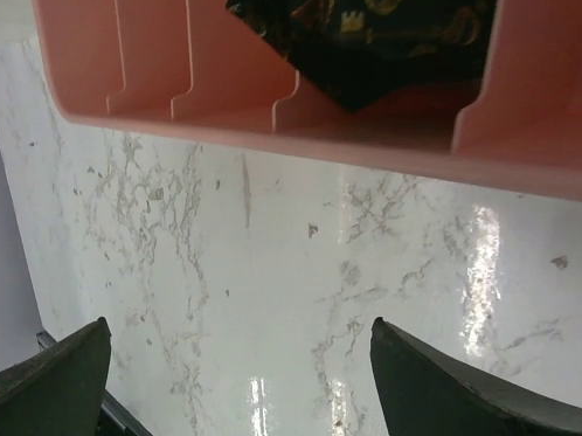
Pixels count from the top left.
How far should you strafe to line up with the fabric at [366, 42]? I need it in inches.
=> My estimate is 1.1 inches right.
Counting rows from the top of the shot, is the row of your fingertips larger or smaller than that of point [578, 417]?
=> The row number is smaller for the fingertips.
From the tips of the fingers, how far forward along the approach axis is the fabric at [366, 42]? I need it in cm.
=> Roughly 1.6 centimeters.
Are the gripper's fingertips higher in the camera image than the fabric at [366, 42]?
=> No.
